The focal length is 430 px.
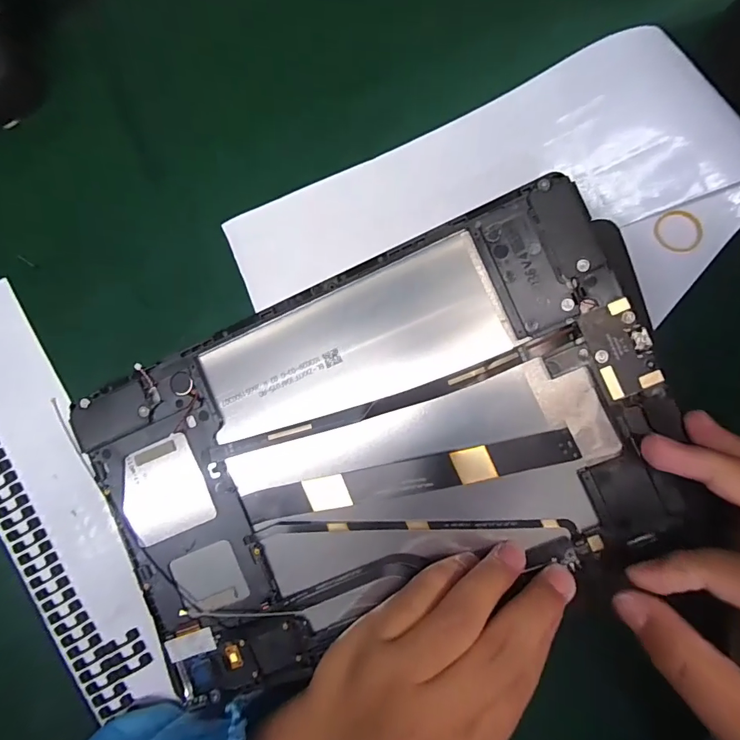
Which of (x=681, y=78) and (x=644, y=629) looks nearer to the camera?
(x=644, y=629)

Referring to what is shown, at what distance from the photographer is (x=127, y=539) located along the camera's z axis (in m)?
0.199

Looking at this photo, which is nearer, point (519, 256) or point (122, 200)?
point (519, 256)

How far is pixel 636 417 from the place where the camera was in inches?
6.67

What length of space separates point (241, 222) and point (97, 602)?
214 millimetres

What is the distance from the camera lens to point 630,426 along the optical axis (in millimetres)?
170

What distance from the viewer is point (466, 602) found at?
5.99 inches

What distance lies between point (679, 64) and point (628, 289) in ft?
0.303

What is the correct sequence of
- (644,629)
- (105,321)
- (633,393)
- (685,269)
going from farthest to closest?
(105,321) > (685,269) > (633,393) > (644,629)

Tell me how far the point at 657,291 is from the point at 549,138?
0.084 meters

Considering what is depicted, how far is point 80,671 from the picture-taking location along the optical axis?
22.6cm

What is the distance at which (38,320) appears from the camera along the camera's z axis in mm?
236

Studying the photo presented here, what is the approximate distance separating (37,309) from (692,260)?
0.332 meters

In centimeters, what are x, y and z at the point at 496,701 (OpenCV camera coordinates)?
(4.2, 11.0, 14.2)

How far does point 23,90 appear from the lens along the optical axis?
0.238m

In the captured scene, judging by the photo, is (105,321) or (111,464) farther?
(105,321)

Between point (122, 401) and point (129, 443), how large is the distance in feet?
0.065

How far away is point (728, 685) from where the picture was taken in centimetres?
12.9

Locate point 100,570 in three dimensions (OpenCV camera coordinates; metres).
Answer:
(-0.145, 0.108, 0.231)

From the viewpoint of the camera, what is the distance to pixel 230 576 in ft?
0.631

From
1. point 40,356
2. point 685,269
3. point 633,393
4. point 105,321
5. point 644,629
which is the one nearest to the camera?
point 644,629

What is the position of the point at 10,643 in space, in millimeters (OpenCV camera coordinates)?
(-217, 165, 259)

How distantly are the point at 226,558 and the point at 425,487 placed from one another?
0.314 feet
